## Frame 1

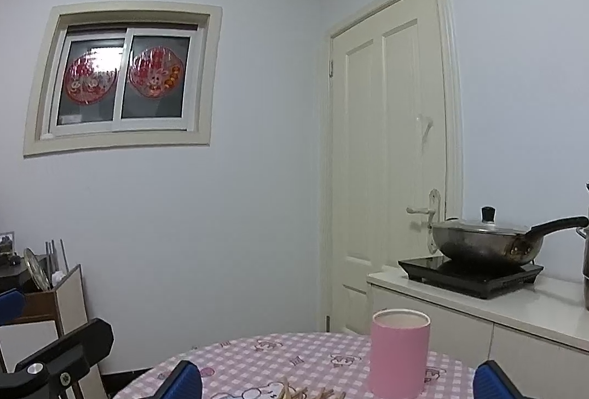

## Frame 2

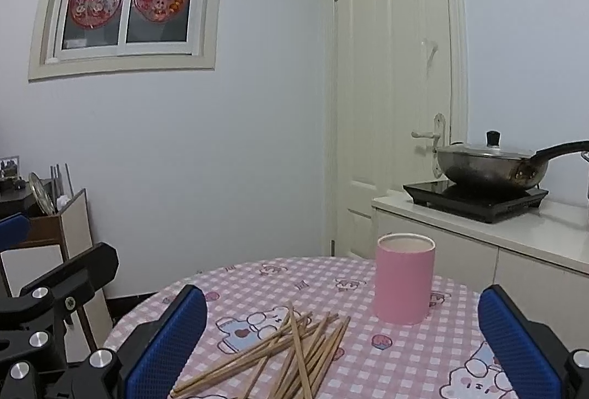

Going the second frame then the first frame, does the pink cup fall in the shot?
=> Yes.
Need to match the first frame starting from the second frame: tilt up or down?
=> Up.
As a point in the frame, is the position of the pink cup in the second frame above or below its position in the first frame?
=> Above.
